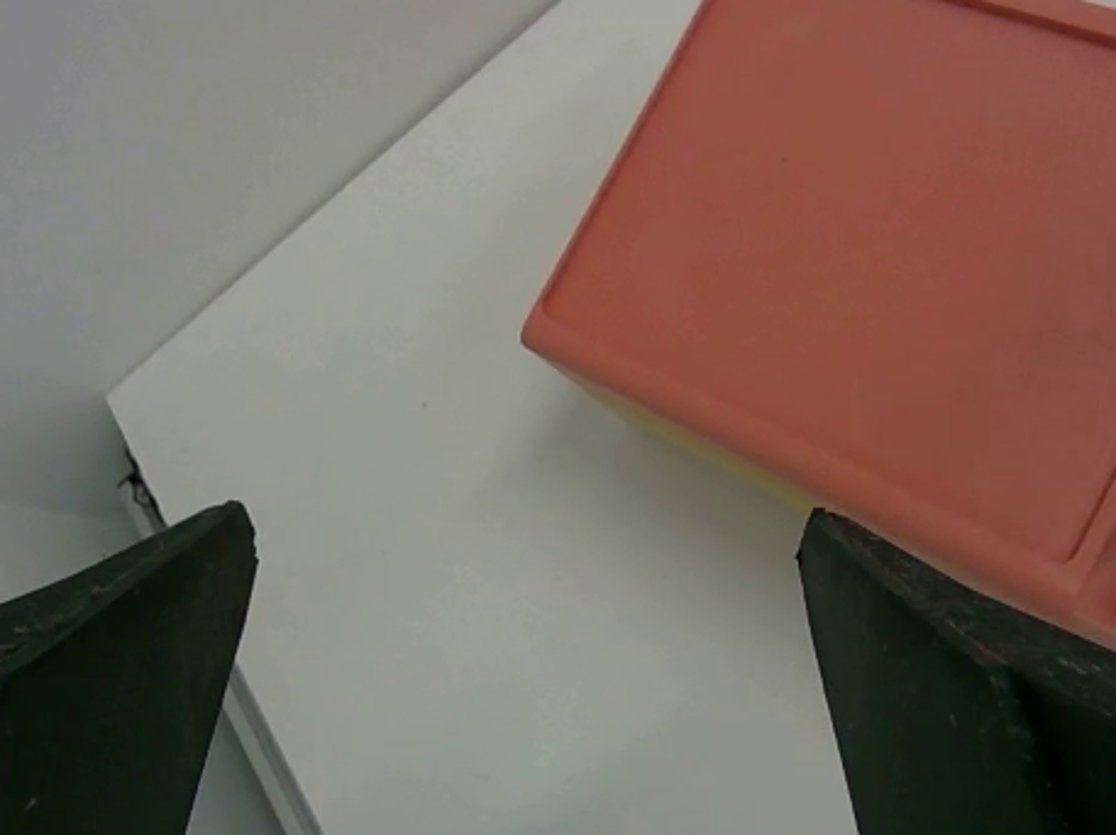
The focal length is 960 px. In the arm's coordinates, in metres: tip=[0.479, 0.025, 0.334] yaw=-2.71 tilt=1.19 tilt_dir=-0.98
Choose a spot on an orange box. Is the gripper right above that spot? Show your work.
Orange box: at (963, 250)
Where the gripper would land: (811, 633)
Error right in the picture ≈ 0.078 m
Error up in the picture ≈ 0.109 m
Picture right, in the arm's axes = (cos(yaw), sin(yaw)) = (cos(-2.71), sin(-2.71)) = (-0.908, -0.418)
Picture up, in the arm's axes = (-sin(yaw), cos(yaw)) = (0.418, -0.908)
Move = error right * picture right + error up * picture up = 0.078 * (-0.908, -0.418) + 0.109 * (0.418, -0.908) = (-0.025, -0.132) m
New position = tip + move = (0.479, 0.025) + (-0.025, -0.132) = (0.454, -0.107) m
Distance to move = sqrt((-0.025)^2 + (-0.132)^2) = 0.134 m
Lined up (within 0.02 m)? 0.134 >= 0.02, so no
